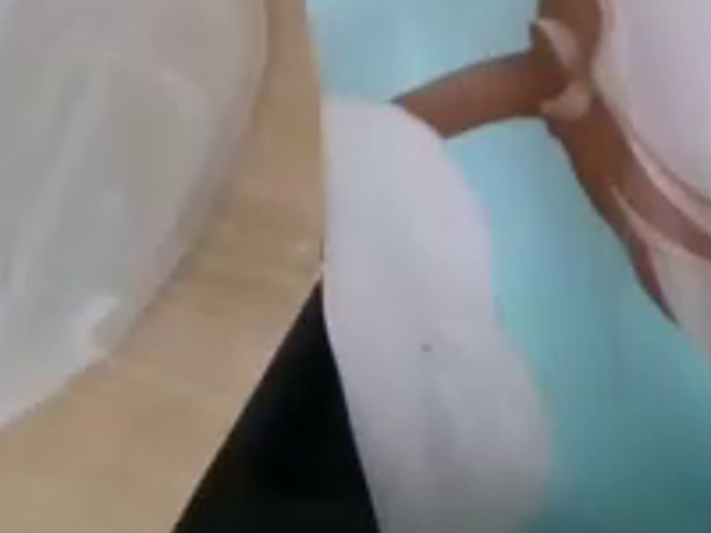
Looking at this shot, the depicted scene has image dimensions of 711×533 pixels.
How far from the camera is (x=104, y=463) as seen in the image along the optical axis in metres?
0.305

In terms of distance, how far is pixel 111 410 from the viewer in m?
0.313

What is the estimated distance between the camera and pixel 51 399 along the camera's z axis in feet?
1.055

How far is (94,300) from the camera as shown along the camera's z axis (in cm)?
32.3
